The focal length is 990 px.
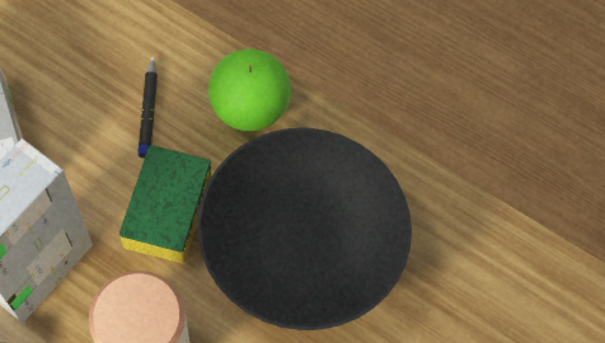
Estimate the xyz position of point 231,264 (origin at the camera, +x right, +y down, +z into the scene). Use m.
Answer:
(-0.062, 0.082, 0.877)

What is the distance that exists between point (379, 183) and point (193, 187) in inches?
6.55

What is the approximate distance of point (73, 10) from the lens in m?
0.992

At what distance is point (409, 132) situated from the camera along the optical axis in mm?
1694

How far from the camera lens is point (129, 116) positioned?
3.116ft

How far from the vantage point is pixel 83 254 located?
889 mm

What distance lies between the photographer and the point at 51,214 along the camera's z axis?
76.9cm

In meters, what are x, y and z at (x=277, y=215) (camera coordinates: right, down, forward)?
(-0.023, 0.040, 0.916)

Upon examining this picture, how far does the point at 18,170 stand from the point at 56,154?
198 mm

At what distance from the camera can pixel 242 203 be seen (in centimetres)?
90.3

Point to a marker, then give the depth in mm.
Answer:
[148,109], 940 mm

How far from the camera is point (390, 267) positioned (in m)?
0.864

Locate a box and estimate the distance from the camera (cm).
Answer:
(18, 230), 73.4 cm

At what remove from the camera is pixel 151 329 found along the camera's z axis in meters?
0.759

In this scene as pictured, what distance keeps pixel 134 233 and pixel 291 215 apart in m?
0.148
